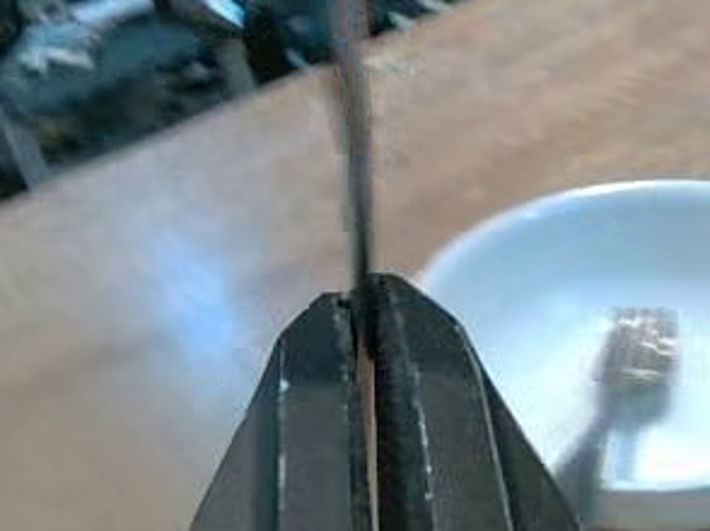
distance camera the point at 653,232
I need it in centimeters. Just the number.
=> 36.8
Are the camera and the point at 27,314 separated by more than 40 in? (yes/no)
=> No
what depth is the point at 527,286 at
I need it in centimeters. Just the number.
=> 37.1
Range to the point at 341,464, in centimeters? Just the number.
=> 7.7
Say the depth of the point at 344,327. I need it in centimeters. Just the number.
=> 9.0
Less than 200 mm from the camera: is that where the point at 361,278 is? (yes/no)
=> Yes
